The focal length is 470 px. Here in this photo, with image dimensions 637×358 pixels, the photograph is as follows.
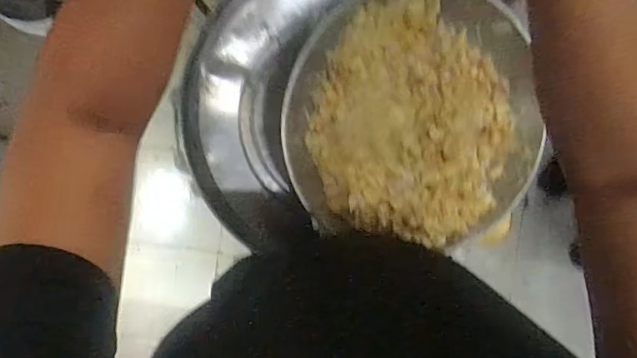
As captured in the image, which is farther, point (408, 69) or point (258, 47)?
point (258, 47)

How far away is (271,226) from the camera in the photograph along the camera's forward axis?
0.658 meters

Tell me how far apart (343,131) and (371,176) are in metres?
0.068

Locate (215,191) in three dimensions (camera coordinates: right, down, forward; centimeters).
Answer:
(-14.2, 1.7, 65.2)

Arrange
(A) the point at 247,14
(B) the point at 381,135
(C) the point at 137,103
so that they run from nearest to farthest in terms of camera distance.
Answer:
(C) the point at 137,103, (B) the point at 381,135, (A) the point at 247,14

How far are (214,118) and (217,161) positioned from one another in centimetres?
5.9

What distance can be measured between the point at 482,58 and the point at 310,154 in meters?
0.259

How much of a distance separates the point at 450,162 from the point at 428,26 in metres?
0.178

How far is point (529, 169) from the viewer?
633 millimetres

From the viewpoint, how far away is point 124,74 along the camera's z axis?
32.3 cm

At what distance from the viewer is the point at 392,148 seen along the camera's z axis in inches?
23.25

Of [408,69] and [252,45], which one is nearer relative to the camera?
[408,69]

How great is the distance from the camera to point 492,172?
2.146 ft

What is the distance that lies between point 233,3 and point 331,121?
202 mm

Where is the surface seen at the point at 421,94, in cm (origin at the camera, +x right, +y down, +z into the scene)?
(12.8, -10.5, 58.9)

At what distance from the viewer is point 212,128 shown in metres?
0.660

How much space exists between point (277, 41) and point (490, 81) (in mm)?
293

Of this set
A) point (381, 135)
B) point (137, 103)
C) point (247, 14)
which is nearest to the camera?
point (137, 103)

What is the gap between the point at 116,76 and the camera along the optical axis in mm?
319

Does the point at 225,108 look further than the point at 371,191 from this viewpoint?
Yes

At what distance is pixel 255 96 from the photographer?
2.188ft

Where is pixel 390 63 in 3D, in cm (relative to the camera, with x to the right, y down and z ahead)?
(8.9, -14.2, 58.4)

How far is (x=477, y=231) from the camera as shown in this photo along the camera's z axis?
62.5 centimetres
